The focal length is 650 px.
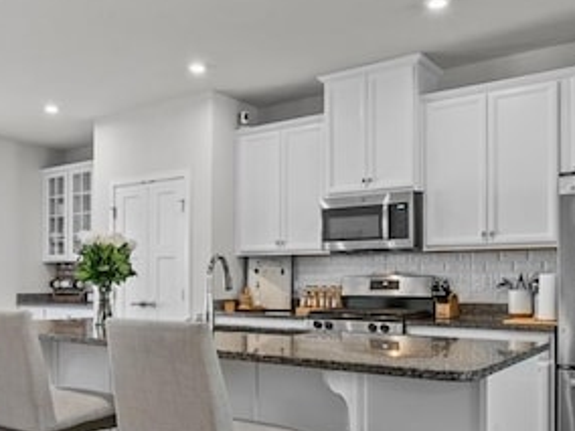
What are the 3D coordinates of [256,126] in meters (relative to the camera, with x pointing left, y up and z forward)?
(0.28, 0.74, 5.66)

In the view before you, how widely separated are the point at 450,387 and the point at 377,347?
36 cm

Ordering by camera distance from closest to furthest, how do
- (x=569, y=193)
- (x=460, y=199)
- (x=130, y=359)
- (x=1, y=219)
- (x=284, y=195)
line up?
(x=130, y=359), (x=569, y=193), (x=460, y=199), (x=284, y=195), (x=1, y=219)

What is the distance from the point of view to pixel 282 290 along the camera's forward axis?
18.0 ft

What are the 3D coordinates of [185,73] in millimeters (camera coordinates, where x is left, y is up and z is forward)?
(780, 1051, 5020)

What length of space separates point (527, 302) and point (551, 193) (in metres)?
0.73

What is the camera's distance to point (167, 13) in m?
3.90

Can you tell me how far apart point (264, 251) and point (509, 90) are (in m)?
2.22

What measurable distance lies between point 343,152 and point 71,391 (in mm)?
2792

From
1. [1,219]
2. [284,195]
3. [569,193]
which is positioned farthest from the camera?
[1,219]

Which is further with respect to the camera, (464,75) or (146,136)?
(146,136)

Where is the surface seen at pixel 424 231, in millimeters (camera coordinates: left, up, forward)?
(-955, -129, 4595)

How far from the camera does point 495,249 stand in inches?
177

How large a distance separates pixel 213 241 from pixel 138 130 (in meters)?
1.39

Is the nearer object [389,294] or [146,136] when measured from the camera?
[389,294]

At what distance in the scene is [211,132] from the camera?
5.45 m

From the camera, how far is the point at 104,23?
13.2ft

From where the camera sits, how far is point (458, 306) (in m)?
4.64

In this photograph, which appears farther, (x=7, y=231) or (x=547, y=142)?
(x=7, y=231)

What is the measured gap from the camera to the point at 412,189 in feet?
15.0

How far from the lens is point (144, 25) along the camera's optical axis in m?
4.08

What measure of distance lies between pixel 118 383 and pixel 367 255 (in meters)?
3.39

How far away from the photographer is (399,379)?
6.94 feet
